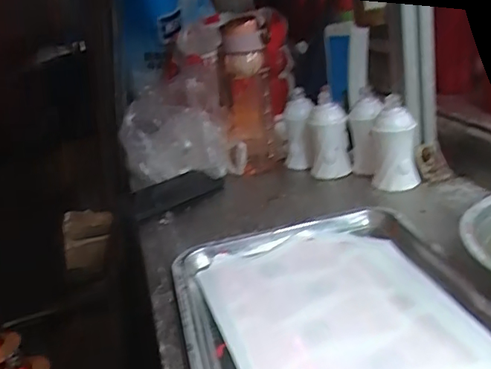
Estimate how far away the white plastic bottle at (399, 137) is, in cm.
69.0
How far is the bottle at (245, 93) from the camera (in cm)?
79.6
